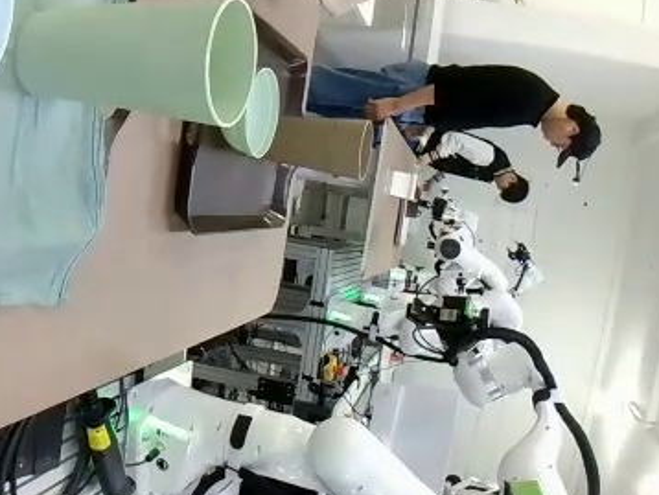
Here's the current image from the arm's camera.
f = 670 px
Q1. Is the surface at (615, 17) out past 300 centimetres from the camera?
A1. Yes

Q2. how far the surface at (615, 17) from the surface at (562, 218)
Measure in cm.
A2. 159.3 centimetres

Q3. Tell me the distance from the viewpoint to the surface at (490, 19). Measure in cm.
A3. 436.4 centimetres

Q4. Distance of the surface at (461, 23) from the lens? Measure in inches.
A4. 172.8 inches

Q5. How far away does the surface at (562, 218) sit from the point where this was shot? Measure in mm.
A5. 4983 millimetres

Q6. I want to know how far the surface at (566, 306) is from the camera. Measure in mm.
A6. 5002 millimetres

